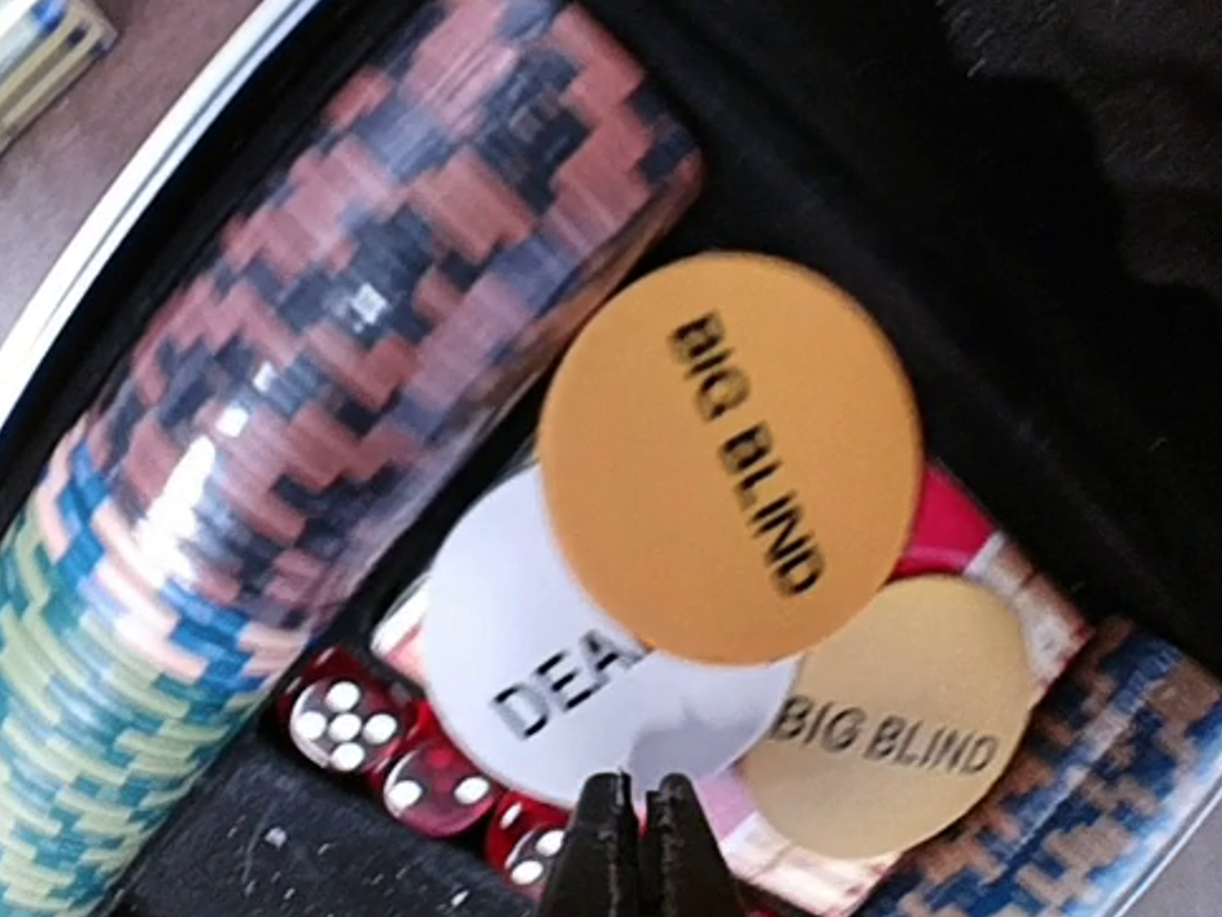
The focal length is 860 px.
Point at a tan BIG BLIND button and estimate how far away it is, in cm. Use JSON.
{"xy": [728, 420], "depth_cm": 9.8}
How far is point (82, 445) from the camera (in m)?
0.080
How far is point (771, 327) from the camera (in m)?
0.099
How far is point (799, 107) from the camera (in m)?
0.089
